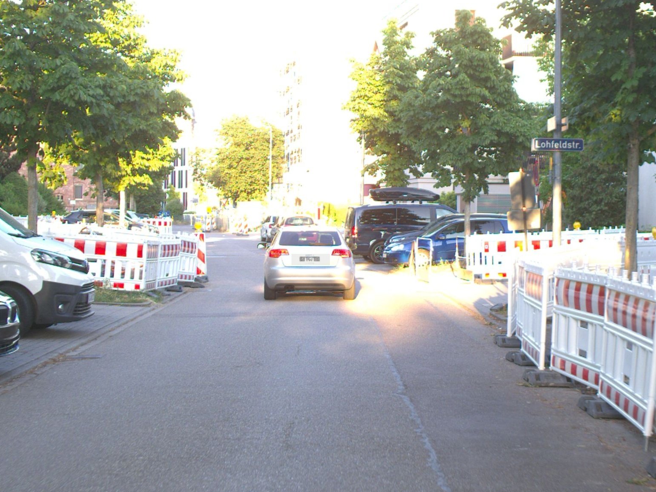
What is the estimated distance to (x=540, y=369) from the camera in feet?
50.3

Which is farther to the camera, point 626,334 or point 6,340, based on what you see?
point 6,340

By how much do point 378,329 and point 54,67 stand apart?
8.40 metres

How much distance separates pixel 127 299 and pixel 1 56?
15.4 feet

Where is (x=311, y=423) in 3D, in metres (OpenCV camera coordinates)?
(-0.12, 1.30, 10.81)

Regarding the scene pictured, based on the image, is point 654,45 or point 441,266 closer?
point 654,45

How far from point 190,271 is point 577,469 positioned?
22815 millimetres

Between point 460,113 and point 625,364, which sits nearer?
point 625,364

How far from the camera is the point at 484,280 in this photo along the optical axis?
114 ft

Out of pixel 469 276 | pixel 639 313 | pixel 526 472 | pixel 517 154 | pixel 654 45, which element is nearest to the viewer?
pixel 526 472

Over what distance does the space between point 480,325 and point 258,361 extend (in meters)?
6.43

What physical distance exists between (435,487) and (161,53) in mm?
32529

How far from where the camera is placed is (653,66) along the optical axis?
24.0m

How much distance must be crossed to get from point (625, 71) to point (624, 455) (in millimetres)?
14361

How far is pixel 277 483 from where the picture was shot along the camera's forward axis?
27.4ft

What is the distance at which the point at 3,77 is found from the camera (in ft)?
86.2

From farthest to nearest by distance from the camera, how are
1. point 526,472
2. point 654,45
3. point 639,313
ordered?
point 654,45 > point 639,313 > point 526,472

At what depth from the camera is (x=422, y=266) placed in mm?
40799

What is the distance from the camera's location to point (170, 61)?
3906 cm

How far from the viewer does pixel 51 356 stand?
53.4 ft

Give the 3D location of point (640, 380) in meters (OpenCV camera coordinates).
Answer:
(2.31, 0.98, 10.79)

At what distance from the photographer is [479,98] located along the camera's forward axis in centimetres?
3889

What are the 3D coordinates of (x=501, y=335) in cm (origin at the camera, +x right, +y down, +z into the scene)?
(236, 121, 1984)
